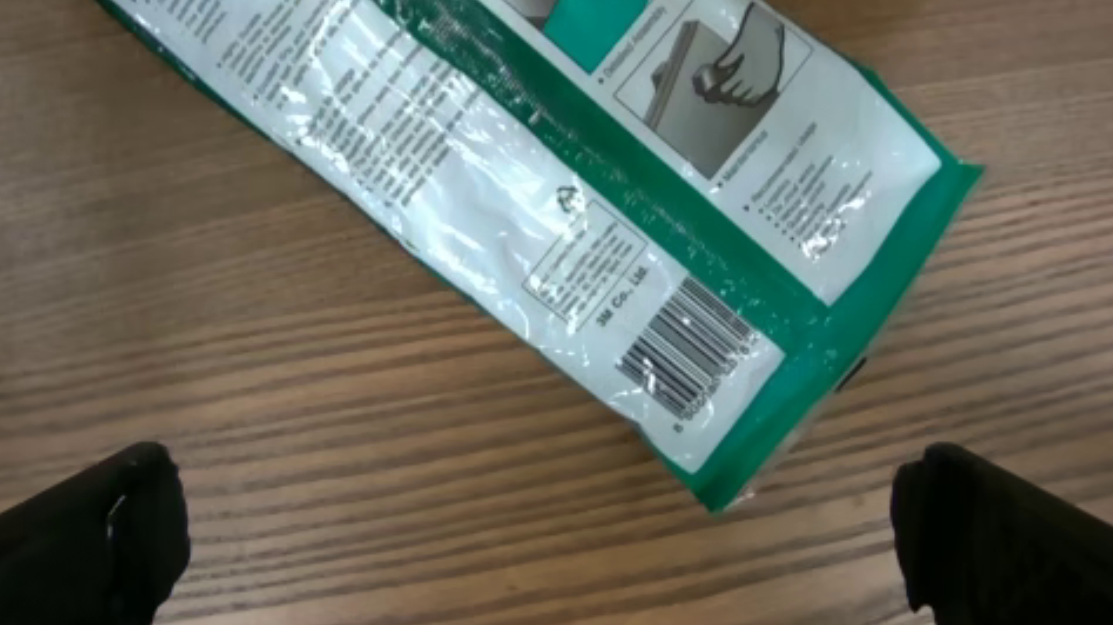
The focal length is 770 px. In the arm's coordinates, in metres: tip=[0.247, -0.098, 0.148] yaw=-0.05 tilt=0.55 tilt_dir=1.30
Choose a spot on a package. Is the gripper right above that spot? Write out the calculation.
Package: pixel (672, 186)
Going straight down, the gripper lands at: (484, 350)
Error right in the picture ≈ 0.052 m
Error up in the picture ≈ 0.052 m
Picture right, in the arm's axes = (cos(yaw), sin(yaw)) = (cos(-0.05), sin(-0.05)) = (0.999, -0.050)
Picture up, in the arm's axes = (-sin(yaw), cos(yaw)) = (0.050, 0.999)
Move = error right · picture right + error up · picture up = 0.052 · (0.999, -0.050) + 0.052 · (0.050, 0.999) = (0.055, 0.049) m
New position = tip + move = (0.247, -0.098) + (0.055, 0.049) = (0.302, -0.049) m
Distance to move = √(0.055² + 0.049²) = 0.074 m
Lined up (within 0.02 m)? 0.074 ≥ 0.02, so no
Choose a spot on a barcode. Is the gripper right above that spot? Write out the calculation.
Barcode: pixel (686, 351)
Going straight down, the gripper lands at: (484, 350)
Error right in the picture ≈ 0.060 m
Error up in the picture ≈ 0.003 m
Picture right, in the arm's axes = (cos(yaw), sin(yaw)) = (cos(-0.05), sin(-0.05)) = (0.999, -0.050)
Picture up, in the arm's axes = (-sin(yaw), cos(yaw)) = (0.050, 0.999)
Move = error right · picture right + error up · picture up = 0.060 · (0.999, -0.050) + 0.003 · (0.050, 0.999) = (0.060, 0.000) m
New position = tip + move = (0.247, -0.098) + (0.060, 0.000) = (0.307, -0.098) m
Distance to move = √(0.060² + 0.000²) = 0.060 m
Lined up (within 0.02 m)? 0.060 ≥ 0.02, so no
